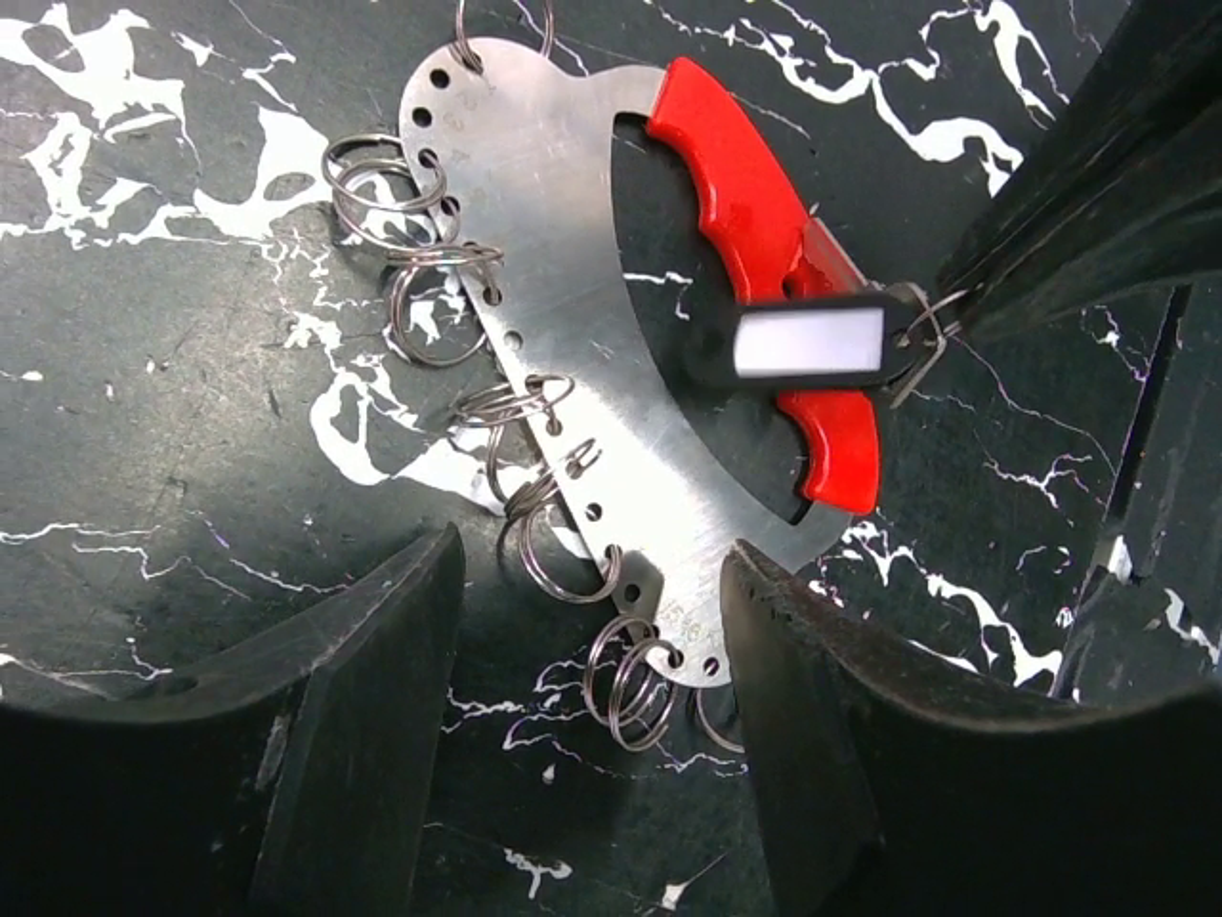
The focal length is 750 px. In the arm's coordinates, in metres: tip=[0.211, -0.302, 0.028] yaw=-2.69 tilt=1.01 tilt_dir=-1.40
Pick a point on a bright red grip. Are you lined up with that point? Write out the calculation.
Bright red grip: at (755, 182)
Spot straight below the gripper: (565, 556)
Gap right in the image ≈ 0.045 m
Gap up in the image ≈ 0.088 m
Image right, in the arm's axes = (cos(yaw), sin(yaw)) = (cos(-2.69), sin(-2.69)) = (-0.900, -0.436)
Image up, in the arm's axes = (-sin(yaw), cos(yaw)) = (0.436, -0.900)
Move = gap right × image right + gap up × image up = 0.045 × (-0.900, -0.436) + 0.088 × (0.436, -0.900) = (-0.002, -0.099) m
Target = tip + move = (0.211, -0.302) + (-0.002, -0.099) = (0.209, -0.401) m
Distance to move = √((-0.002)² + (-0.099)²) = 0.099 m
Lined up (within 0.02 m)? 0.099 ≥ 0.02, so no
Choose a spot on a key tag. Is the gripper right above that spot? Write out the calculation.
Key tag: at (812, 344)
Spot straight below the gripper: (565, 556)
Gap right in the image ≈ 0.040 m
Gap up in the image ≈ 0.043 m
Image right, in the arm's axes = (cos(yaw), sin(yaw)) = (cos(-2.69), sin(-2.69)) = (-0.900, -0.436)
Image up, in the arm's axes = (-sin(yaw), cos(yaw)) = (0.436, -0.900)
Move = gap right × image right + gap up × image up = 0.040 × (-0.900, -0.436) + 0.043 × (0.436, -0.900) = (-0.017, -0.056) m
Target = tip + move = (0.211, -0.302) + (-0.017, -0.056) = (0.194, -0.358) m
Distance to move = √((-0.017)² + (-0.056)²) = 0.059 m
Lined up (within 0.02 m)? 0.059 ≥ 0.02, so no
